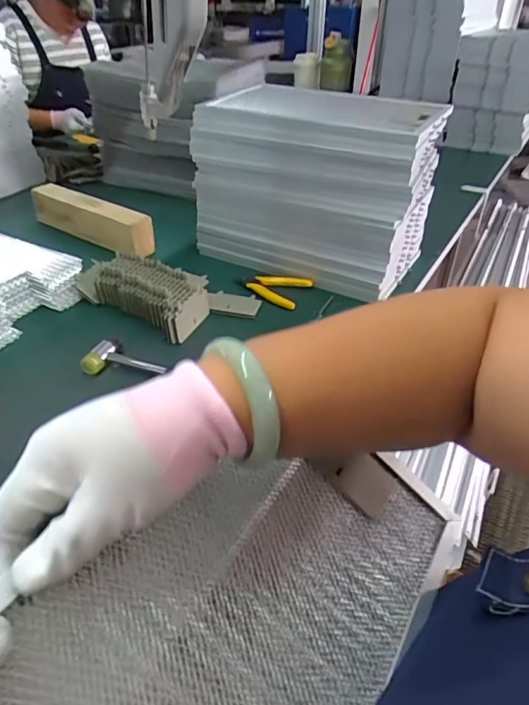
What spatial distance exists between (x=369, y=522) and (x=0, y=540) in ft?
0.78

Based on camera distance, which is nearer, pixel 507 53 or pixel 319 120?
pixel 319 120

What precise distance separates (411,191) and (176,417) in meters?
0.54

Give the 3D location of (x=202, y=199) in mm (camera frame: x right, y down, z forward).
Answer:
(-100, -247, 812)

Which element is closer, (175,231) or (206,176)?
(206,176)

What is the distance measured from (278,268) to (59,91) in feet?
4.10

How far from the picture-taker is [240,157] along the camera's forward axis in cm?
72.8

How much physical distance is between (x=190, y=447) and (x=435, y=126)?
602mm

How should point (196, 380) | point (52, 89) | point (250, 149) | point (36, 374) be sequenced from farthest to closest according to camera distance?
point (52, 89) → point (250, 149) → point (36, 374) → point (196, 380)

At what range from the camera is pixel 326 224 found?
721 millimetres

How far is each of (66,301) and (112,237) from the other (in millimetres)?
167

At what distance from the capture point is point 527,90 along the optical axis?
1393 mm

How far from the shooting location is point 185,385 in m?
0.24

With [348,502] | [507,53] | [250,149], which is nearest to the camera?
[348,502]

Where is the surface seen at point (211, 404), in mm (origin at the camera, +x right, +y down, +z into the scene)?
(-25, 25, 240)

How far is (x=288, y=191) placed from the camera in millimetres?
717

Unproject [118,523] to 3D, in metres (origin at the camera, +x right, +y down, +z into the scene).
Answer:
(-0.066, 0.077, 0.226)

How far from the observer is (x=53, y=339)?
0.69 meters

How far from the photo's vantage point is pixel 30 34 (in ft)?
4.71

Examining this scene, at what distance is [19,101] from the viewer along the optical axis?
1010mm

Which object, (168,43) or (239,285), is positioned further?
(239,285)

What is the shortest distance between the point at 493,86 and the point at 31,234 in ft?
4.06

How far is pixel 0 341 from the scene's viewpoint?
656 millimetres
